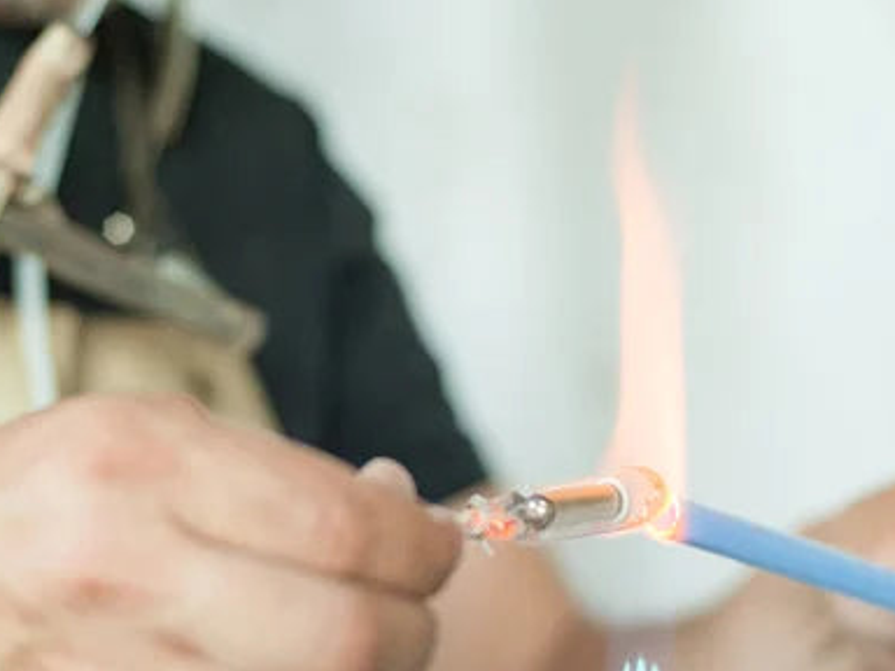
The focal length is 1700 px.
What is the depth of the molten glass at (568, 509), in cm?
33.2
